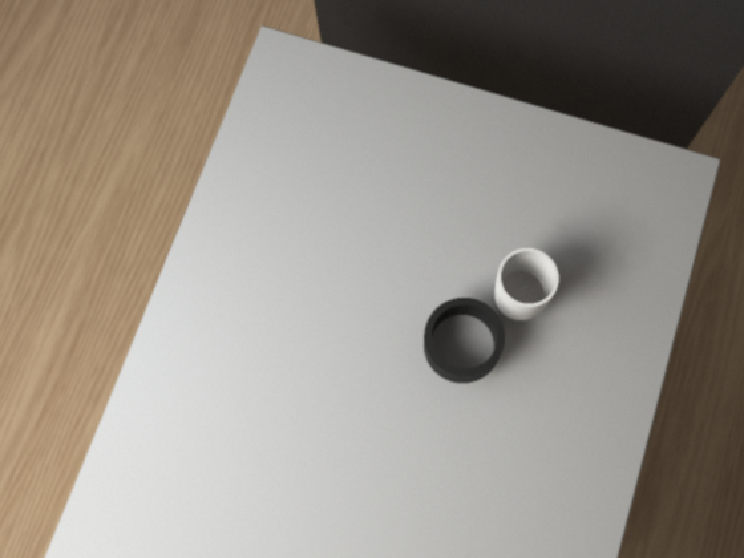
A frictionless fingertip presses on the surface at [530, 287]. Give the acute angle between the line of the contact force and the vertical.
0°
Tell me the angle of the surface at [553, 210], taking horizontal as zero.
0°
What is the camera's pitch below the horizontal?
73°
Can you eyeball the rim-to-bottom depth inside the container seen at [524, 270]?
72 millimeters
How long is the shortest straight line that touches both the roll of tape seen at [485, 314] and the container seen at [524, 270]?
14 millimeters
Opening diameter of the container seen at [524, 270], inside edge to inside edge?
63 millimeters
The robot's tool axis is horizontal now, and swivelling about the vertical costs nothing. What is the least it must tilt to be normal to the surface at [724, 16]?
0°
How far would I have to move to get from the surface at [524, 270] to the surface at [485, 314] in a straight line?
86 millimeters
